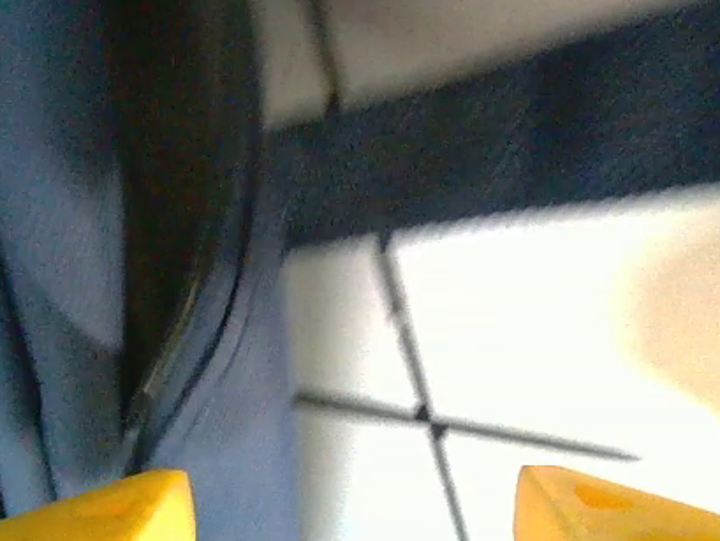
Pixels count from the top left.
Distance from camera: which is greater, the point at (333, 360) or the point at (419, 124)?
the point at (333, 360)
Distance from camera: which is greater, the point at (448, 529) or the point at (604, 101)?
the point at (448, 529)
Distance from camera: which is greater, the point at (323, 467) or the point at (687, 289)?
the point at (323, 467)
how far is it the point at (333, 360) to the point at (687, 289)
7.8 cm
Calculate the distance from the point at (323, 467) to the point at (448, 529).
3.7 cm
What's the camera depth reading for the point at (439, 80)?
10.5 cm
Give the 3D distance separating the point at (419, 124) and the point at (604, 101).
3.0 cm
